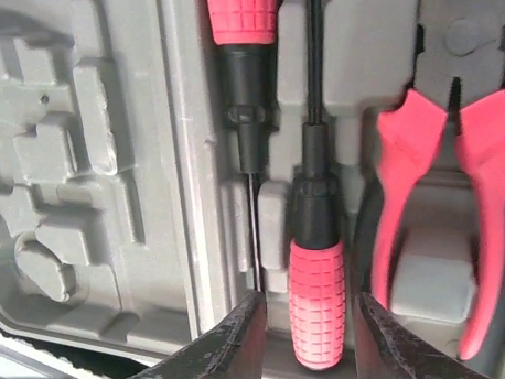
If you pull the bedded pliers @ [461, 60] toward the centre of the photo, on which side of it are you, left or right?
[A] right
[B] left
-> [B]
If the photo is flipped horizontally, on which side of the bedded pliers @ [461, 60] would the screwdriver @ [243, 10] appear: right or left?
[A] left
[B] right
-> [B]
